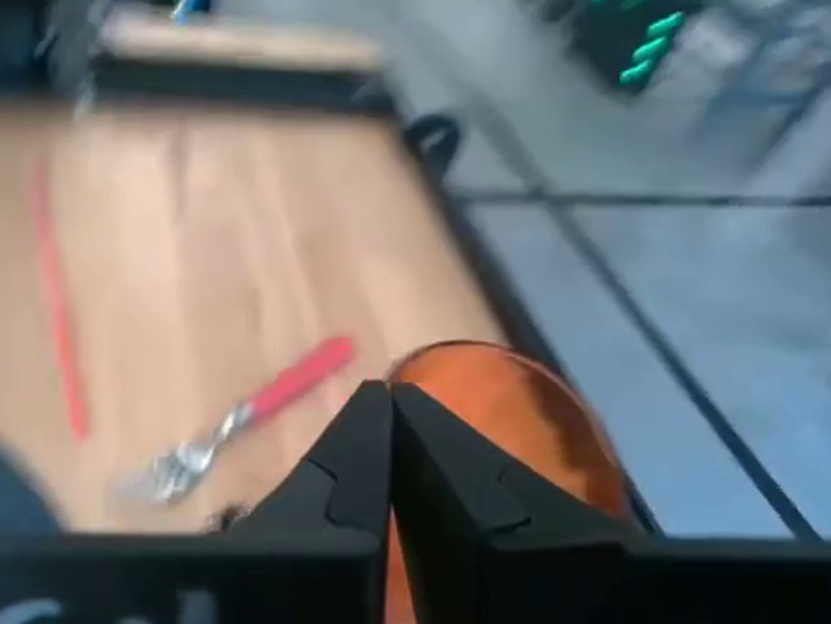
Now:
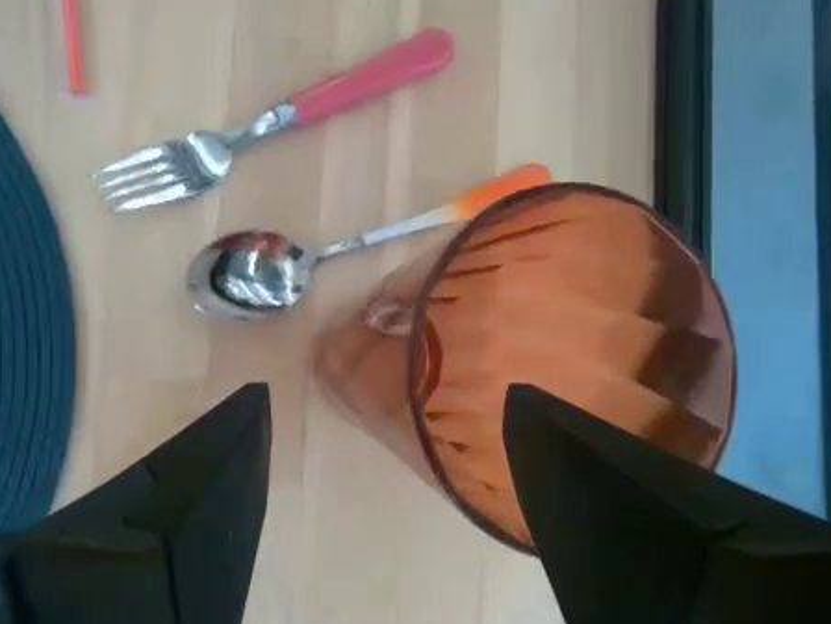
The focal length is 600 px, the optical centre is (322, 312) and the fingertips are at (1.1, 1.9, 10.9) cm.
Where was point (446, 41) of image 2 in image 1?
[346, 340]
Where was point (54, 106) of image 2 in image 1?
[67, 453]
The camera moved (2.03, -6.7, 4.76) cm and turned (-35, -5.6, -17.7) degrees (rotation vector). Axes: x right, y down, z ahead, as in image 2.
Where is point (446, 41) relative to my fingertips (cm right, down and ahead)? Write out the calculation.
Match in image 1: (346, 340)
Lens distortion: small
With the camera's turn undone = (346, 340) rotated by (35, 5.6, 17.7) degrees = (469, -44)
Shift in y = -44 - 41 = -85 px
Pixels from centre = -44 - 312 = -356 px
Depth = (focal length * move down - pixels from centre * move ahead) / shift = (600 * (-6.7) - (-356) * 4.76) / (-85) = (-4020 - (-1694.56)) / (-85) = -2325.44 / (-85) = 27.4 cm
Right of the camera = (x - centre x) * depth / focal length = (446 - 322) * 27.4 / 600 = 5.7 cm
Down from the camera = (y - centre y) * depth / focal length = (41 - 312) * 27.4 / 600 = -12.4 cm
From the fingertips = (right, down, depth) - fingertips = (5.7, -12.4, 27.4) - (1.1, 1.9, 10.9) = (4.6, -14.3, 16.5) cm
Between the fingers? no
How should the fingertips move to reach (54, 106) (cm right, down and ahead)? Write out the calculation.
Match in image 1: (67, 453)
Lens distortion: small
With the camera's turn undone = (67, 453) rotated by (35, 5.6, 17.7) degrees = (144, -3)
Shift in y = -3 - 106 = -109 px
Pixels from centre = -3 - 312 = -315 px
Depth = (focal length * move down - pixels from centre * move ahead) / shift = (600 * (-6.7) - (-315) * 4.76) / (-109) = (-4020 - (-1499.4)) / (-109) = -2520.6 / (-109) = 23.1 cm
Right of the camera = (x - centre x) * depth / focal length = (54 - 322) * 23.1 / 600 = -10.3 cm
Down from the camera = (y - centre y) * depth / focal length = (106 - 312) * 23.1 / 600 = -7.9 cm
From the fingertips = (right, down, depth) - fingertips = (-10.3, -7.9, 23.1) - (1.1, 1.9, 10.9) = (-11.4, -9.8, 12.2) cm
Between the fingers? no
